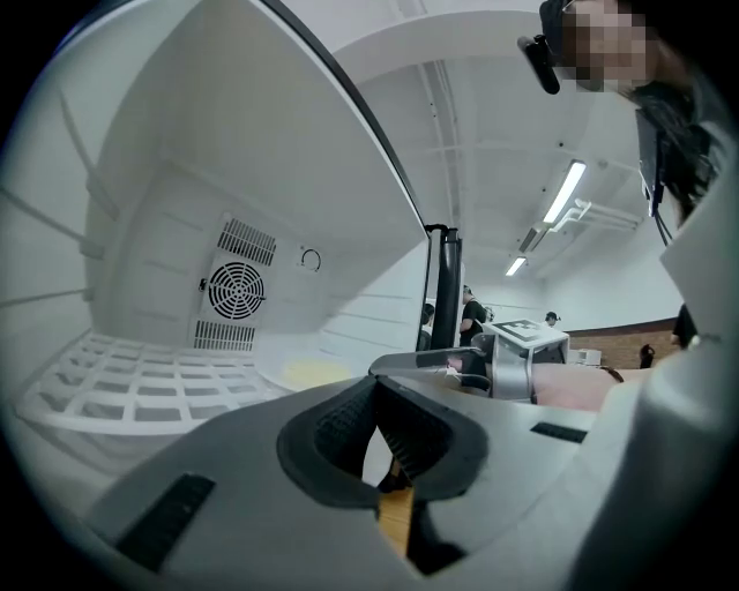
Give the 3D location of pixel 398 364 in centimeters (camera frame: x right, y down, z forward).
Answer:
(2.7, 6.7, 15.7)

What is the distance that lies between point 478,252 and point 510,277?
3.908 feet

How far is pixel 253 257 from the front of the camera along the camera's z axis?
23.0 centimetres

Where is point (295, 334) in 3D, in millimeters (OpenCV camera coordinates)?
(-139, 74, 302)

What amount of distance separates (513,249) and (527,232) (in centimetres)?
72.7

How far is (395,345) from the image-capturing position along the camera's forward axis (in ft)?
0.868

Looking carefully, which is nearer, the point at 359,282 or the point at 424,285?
the point at 424,285

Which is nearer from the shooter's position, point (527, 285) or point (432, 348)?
point (432, 348)

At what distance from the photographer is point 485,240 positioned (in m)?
3.398

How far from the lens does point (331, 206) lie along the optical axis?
21.6 cm

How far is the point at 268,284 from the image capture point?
0.834ft

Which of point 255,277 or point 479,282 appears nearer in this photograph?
point 255,277

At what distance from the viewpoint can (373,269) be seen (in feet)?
1.014

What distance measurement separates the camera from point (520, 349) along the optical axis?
0.344 feet

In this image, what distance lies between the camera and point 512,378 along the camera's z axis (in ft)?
0.314

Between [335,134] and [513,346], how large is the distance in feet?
0.743

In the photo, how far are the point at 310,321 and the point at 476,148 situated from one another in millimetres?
2612

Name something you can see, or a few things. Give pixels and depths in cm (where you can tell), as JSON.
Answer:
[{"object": "fan grille", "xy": [237, 289], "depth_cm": 20.9}, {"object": "plate", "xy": [306, 373]}]
